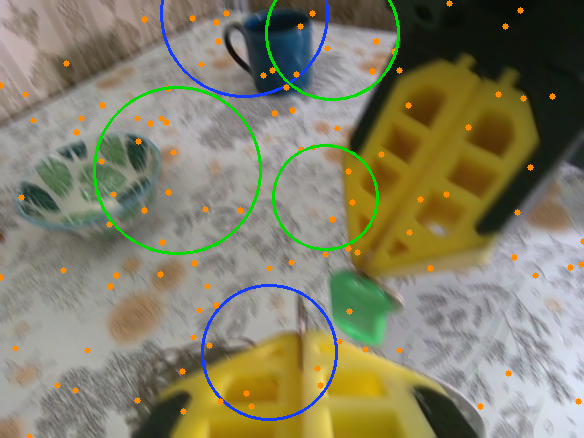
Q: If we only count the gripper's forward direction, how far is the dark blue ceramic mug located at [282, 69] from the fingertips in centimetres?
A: approximately 42.7 cm
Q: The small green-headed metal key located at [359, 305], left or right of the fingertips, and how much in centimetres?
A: 1.9 cm to the right
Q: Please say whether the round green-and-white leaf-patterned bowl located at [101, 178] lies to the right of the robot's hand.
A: no
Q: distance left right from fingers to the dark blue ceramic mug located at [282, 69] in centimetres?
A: 2.0 cm to the left
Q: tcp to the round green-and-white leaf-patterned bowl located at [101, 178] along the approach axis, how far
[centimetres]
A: approximately 27.2 cm
